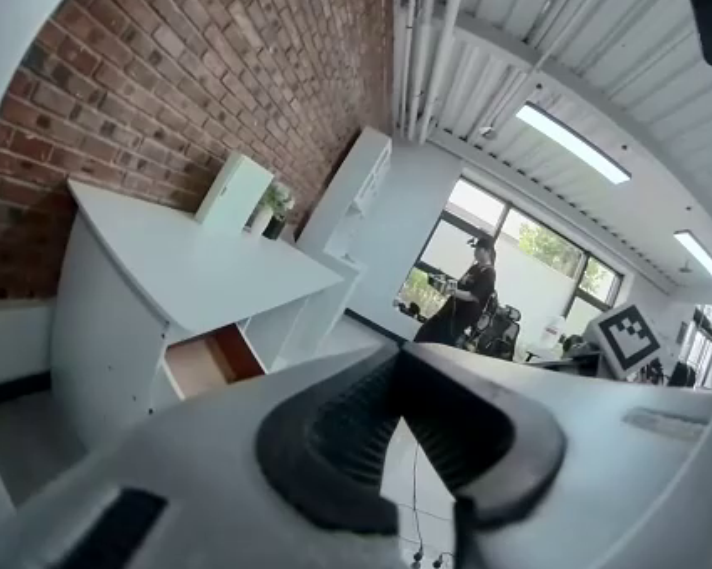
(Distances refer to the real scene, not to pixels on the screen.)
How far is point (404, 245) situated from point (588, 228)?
9.664 feet

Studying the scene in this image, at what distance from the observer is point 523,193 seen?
297.1 cm

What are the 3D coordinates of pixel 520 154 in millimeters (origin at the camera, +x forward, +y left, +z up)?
(2504, -2110, 1603)

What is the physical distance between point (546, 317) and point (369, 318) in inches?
109.76

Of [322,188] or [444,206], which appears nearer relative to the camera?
[322,188]

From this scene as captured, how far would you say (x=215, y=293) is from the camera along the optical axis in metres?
0.57

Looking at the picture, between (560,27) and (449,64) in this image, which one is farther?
(449,64)

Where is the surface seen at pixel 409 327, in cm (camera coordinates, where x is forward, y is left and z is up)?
(342.4, -71.3, -59.4)

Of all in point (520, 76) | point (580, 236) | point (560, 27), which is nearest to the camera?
point (560, 27)

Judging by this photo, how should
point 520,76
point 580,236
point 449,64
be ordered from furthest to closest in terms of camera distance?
point 580,236 > point 449,64 > point 520,76

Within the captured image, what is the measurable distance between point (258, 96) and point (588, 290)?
506.0 centimetres

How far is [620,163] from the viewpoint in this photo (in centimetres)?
150.6

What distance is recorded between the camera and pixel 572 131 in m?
1.28

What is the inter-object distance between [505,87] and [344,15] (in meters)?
1.74

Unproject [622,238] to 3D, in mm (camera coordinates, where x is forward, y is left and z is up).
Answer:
(2679, -4224, 469)

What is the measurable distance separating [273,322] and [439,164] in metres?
3.02

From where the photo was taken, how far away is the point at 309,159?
164.0cm

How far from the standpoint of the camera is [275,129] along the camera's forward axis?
112.6cm

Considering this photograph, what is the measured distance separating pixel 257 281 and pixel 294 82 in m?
0.99

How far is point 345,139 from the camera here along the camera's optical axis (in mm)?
1949

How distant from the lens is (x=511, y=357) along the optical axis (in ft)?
10.15

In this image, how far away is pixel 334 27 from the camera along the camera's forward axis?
0.88m
